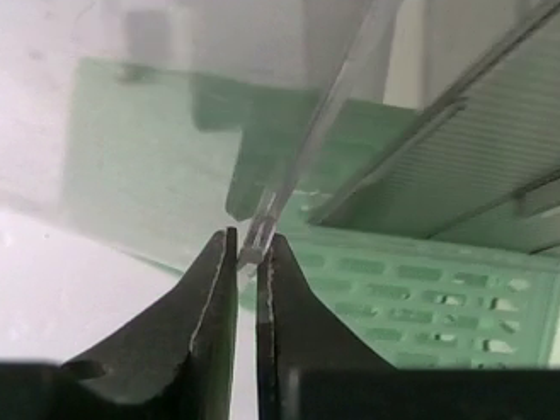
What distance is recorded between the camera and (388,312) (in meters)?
0.362

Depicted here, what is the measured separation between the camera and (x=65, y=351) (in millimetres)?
779

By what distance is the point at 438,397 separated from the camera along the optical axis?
3.3cm

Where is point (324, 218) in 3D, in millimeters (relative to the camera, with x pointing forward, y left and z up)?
(350, -23, -4)

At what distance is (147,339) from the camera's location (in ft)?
0.287

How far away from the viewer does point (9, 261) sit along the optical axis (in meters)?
0.764

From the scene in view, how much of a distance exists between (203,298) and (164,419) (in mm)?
48

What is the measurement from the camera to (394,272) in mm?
359

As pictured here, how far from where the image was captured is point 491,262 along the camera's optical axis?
364mm

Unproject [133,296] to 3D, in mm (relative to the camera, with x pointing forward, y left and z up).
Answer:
(791, 172, -101)

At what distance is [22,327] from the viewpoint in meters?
0.768

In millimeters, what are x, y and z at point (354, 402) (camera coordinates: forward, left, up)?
(33, -4, -9)

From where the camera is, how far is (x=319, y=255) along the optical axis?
1.161 feet
